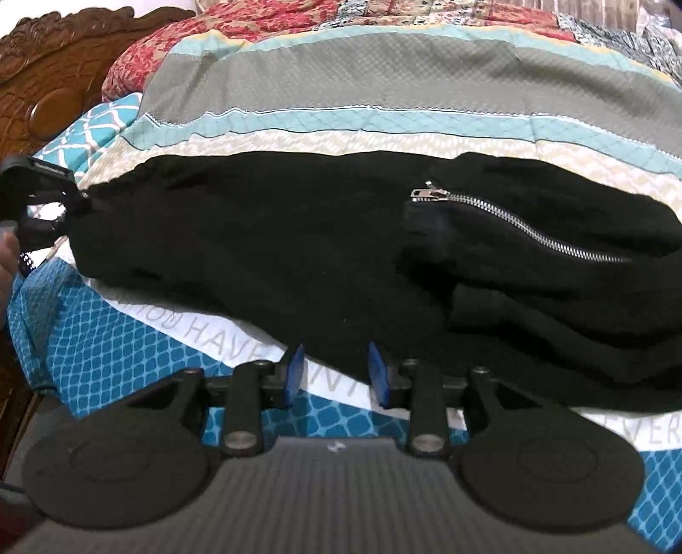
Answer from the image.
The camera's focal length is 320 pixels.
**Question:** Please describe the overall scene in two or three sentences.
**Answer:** A black piece of fabric with a silver zipper is spread across a patterned cover in blue, grey and white. A gripper with two dark jaws and blue tips extends from the bottom of the view, and another dark device is partly visible at the left. Carved wood and red patterned fabric can be seen in the background.

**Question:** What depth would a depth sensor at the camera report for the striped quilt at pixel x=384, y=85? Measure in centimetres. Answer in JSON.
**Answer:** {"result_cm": 45.0}

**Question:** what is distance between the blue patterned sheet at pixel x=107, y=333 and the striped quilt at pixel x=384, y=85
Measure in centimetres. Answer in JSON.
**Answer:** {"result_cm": 50.8}

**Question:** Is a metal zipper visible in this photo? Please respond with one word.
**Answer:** Yes

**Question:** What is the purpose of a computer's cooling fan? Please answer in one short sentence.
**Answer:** It moves air to carry heat away from the internal components.

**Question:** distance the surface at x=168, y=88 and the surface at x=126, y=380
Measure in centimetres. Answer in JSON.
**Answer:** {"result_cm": 80.8}

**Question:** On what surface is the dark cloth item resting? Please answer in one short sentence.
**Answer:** It is resting on a bed with a patterned cover.

